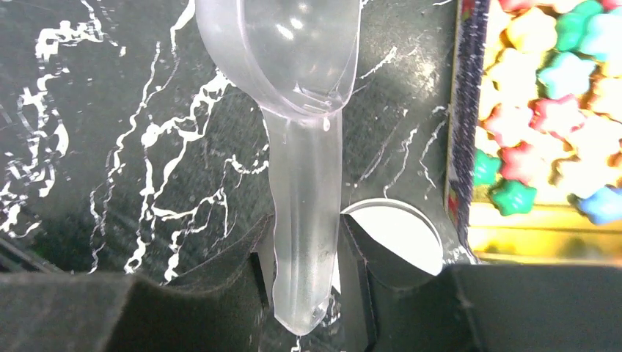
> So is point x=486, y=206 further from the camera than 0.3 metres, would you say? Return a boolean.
false
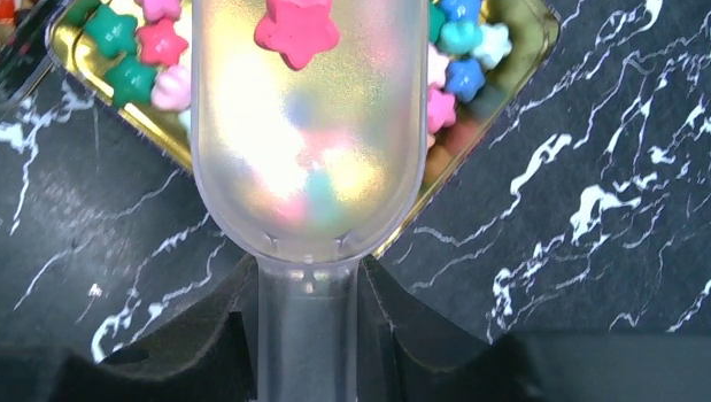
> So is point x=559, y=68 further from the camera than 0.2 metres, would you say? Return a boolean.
true
